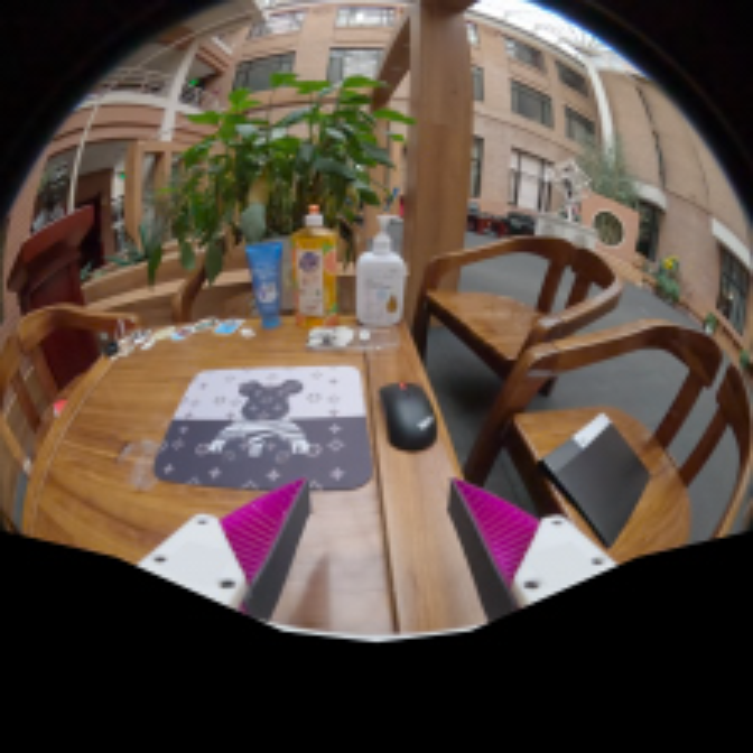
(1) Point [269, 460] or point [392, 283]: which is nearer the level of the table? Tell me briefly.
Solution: Point [269, 460] is lower.
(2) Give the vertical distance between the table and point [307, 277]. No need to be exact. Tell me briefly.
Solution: It's 10 centimetres up.
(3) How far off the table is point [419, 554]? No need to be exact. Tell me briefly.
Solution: It's 0 centimetres up.
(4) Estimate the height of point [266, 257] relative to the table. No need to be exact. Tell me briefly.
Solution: Its height is 13 centimetres.
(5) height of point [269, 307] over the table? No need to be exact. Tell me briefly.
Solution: It's 4 centimetres up.
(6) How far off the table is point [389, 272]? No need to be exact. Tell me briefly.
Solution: Its height is 11 centimetres.
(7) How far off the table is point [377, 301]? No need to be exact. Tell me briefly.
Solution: It's 5 centimetres up.
